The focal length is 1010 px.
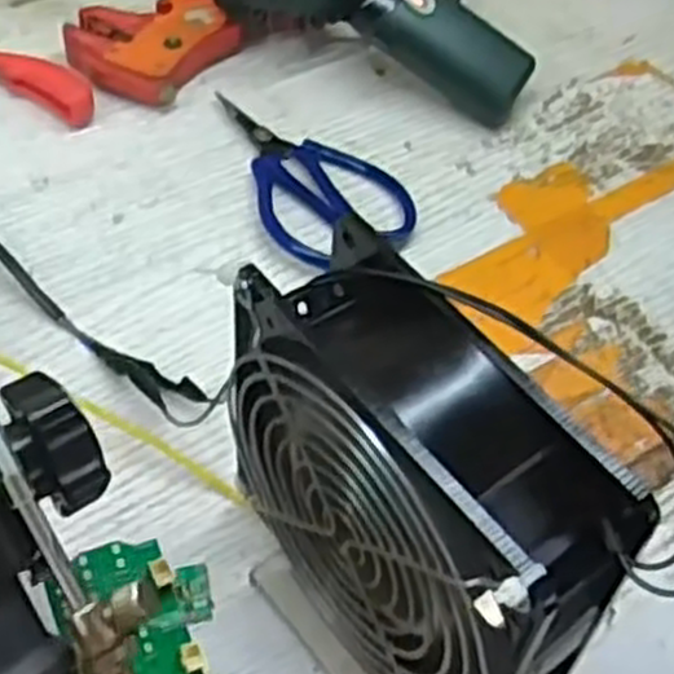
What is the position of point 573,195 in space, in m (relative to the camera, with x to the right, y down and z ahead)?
(0.113, -0.067, 0.478)

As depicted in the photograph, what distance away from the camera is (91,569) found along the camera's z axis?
0.872 ft

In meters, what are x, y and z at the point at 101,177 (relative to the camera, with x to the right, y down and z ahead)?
(-0.109, -0.074, 0.466)

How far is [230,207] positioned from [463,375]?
22.7 cm

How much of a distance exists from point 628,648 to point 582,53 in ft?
1.071

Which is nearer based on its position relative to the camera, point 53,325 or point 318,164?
point 53,325

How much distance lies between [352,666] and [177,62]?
302 millimetres

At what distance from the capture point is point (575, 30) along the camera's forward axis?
0.553 m

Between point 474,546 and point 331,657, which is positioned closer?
point 474,546

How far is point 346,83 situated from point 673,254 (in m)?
0.185

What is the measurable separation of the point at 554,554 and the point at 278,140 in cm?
27.6

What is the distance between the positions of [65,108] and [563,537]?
0.324m

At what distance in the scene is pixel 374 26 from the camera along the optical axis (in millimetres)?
485

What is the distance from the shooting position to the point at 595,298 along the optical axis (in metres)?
0.440

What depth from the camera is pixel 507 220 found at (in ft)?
1.521

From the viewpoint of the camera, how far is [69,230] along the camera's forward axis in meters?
0.443

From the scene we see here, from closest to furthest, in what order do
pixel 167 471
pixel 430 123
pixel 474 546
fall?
pixel 474 546 → pixel 167 471 → pixel 430 123

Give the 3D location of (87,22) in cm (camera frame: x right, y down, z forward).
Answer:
(-12.8, -16.1, 51.0)

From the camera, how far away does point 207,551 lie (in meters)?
0.359

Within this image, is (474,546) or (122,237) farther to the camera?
(122,237)

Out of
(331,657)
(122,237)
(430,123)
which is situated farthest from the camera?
(430,123)

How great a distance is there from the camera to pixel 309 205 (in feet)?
1.492

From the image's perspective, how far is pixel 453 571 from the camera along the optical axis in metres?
0.238
